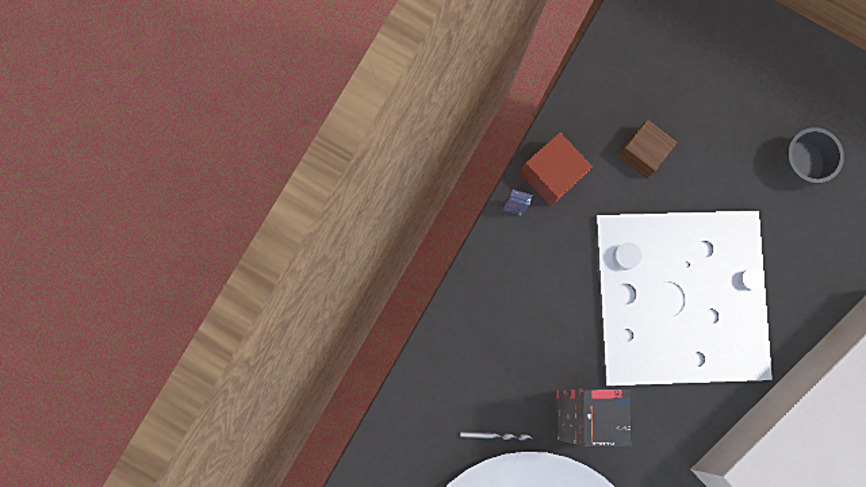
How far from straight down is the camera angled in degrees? 8°.
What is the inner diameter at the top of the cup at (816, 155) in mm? 45mm.
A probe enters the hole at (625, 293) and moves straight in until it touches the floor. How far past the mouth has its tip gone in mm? 9mm.
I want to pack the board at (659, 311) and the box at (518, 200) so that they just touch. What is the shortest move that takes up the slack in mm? 67mm.
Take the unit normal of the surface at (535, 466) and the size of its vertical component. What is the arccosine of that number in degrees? 18°.
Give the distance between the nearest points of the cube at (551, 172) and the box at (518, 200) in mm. 19mm.
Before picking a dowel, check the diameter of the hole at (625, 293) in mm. 20mm.
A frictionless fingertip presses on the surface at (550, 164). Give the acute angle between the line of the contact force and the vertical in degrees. 0°.
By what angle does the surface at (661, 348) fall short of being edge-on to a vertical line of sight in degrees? 90°.
